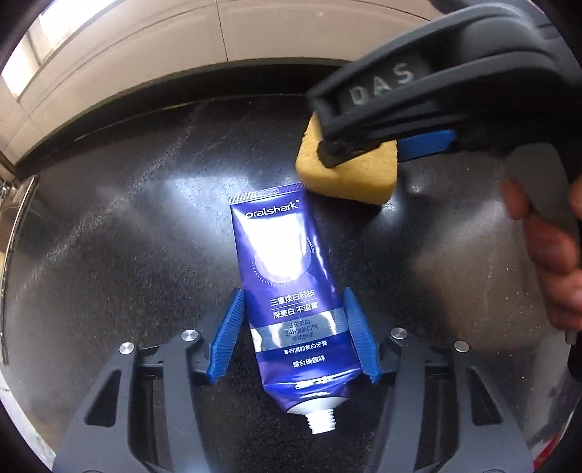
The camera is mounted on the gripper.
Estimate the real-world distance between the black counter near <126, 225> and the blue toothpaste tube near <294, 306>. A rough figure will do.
Looks like 15 centimetres.
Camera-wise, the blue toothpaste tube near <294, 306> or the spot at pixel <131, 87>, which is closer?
The blue toothpaste tube near <294, 306> is in front.
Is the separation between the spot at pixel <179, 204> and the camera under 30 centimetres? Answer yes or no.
yes
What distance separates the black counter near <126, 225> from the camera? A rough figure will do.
Around 15 centimetres.
